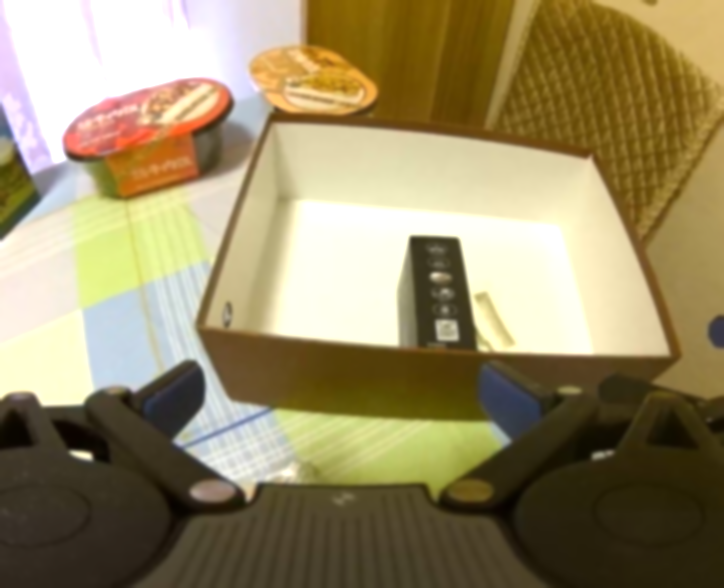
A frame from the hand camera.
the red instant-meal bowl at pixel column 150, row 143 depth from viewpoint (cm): 40.8
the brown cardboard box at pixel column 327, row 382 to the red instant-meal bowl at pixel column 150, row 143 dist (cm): 31.6
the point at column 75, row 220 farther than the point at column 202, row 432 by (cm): 11.5
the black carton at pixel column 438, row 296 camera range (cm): 32.5
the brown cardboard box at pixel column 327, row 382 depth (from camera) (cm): 29.5
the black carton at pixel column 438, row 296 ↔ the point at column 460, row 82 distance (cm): 73.0
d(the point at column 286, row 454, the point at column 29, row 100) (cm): 136.6
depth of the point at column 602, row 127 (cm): 68.3
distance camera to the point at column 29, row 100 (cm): 97.4
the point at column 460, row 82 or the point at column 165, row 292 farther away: point at column 460, row 82
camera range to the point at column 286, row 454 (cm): 32.8
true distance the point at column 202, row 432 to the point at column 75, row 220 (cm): 31.6
